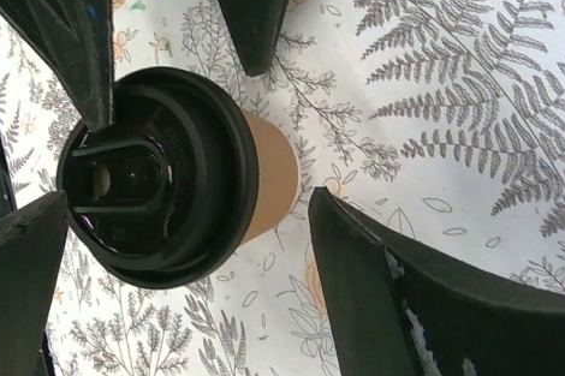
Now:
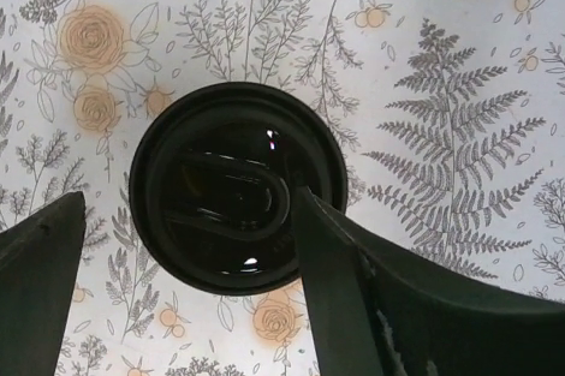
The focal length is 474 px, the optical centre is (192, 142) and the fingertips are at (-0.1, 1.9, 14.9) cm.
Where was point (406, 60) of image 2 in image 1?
[352, 5]
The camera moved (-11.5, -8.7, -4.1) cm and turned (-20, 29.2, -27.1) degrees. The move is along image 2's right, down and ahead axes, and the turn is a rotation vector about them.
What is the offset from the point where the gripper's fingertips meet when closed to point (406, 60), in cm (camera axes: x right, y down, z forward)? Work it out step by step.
In image 1: (352, 5)
Lens distortion: small
Corrected for the turn = (352, 5) rotated by (20, -29.2, 27.1) degrees = (205, -137)
Disparity in x = 205 − 406 = -201 px
Pixels from centre = 205 − 192 = 13 px
Depth = (focal length × move right − pixels from centre × move ahead) / disparity = (474 × (-11.5) − 13 × (-4.1)) / (-201) = (-5451 − (-53.3)) / (-201) = -5397.7 / (-201) = 26.9 cm
Right of the camera ≈ 12.3 cm
Down from the camera ≈ -4.7 cm
Offset = (right, down, depth) − fingertips = (12.3, -4.7, 26.9) − (-0.1, 1.9, 14.9) = (12.4, -6.6, 12.0) cm
Is that point where the fingertips would close? no
